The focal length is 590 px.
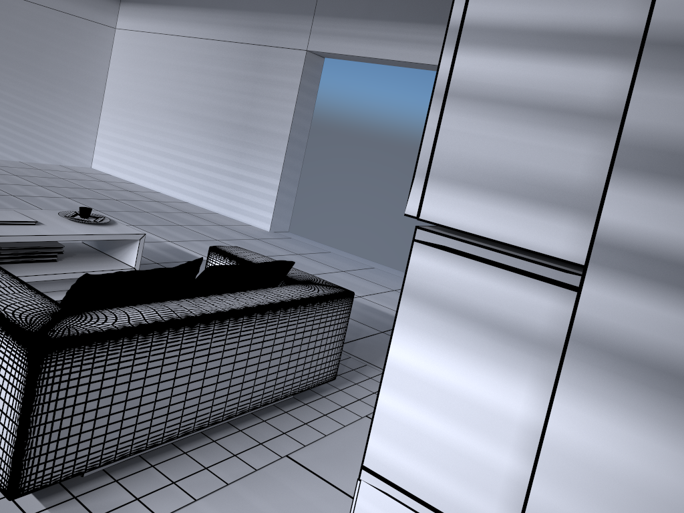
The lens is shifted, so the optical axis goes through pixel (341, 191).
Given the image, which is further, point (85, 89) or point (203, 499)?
point (85, 89)

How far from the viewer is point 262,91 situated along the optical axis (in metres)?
7.35

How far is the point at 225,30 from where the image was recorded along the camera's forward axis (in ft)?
25.5

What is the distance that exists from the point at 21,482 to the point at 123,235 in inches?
88.8

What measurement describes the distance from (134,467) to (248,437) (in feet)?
1.65

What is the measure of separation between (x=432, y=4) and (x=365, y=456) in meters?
5.72

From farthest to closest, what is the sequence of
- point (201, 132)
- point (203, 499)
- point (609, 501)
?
point (201, 132) → point (203, 499) → point (609, 501)

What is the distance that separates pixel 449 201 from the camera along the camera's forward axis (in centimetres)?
86

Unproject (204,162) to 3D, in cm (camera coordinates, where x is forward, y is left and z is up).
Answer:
(789, 185, 38)

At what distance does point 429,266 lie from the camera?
2.87 ft

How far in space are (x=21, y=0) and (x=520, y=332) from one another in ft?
29.4

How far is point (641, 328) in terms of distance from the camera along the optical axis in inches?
21.5

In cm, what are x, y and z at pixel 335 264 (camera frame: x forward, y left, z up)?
(612, 7, -77)

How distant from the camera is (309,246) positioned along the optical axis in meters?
6.82

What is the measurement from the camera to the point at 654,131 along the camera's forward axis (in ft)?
1.80

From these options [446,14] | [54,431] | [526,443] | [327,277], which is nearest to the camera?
[526,443]

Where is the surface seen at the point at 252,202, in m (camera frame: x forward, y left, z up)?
(7.35, 1.11, -0.14)

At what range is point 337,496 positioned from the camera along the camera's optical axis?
2.18m

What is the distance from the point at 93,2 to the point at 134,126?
77.0 inches

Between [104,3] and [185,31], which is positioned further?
[104,3]

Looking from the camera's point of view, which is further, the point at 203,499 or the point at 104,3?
the point at 104,3

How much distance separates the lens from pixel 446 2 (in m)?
5.97

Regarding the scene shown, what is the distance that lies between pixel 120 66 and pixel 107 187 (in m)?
2.23
